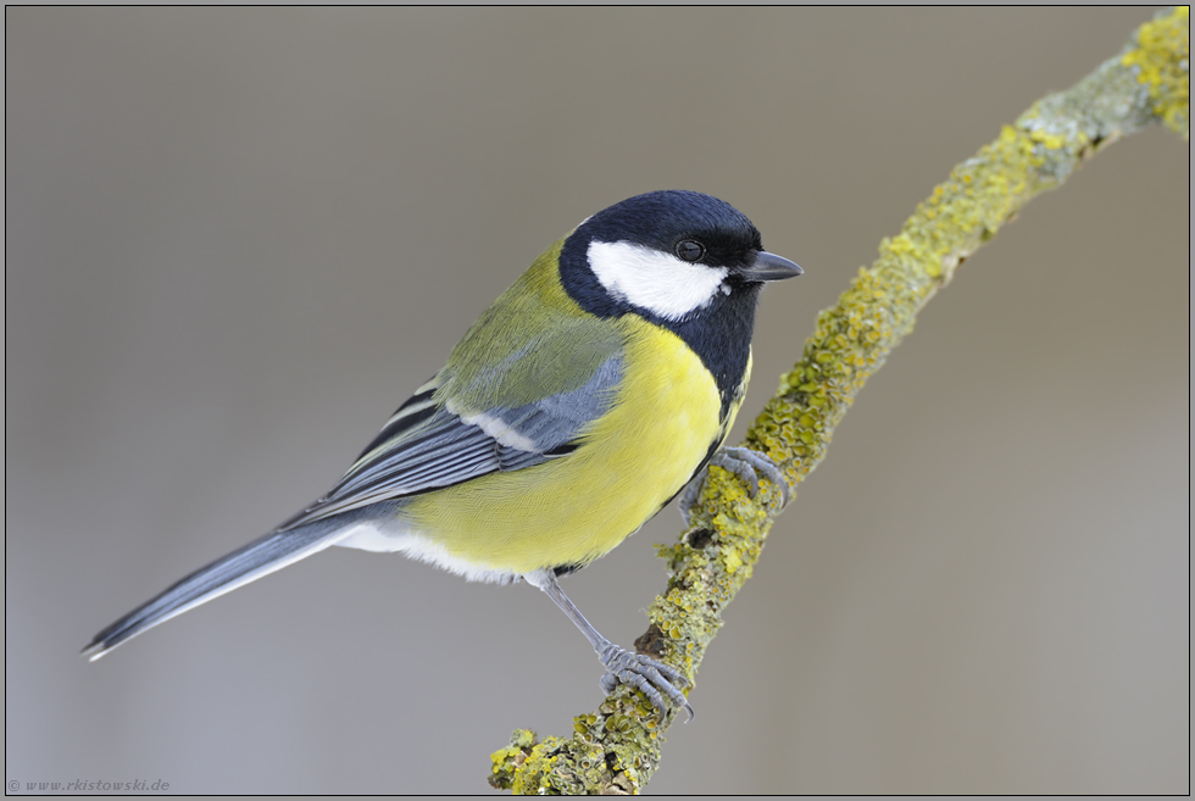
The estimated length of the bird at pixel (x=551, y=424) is 5.1 in.
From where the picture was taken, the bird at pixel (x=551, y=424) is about 6.6 in away.
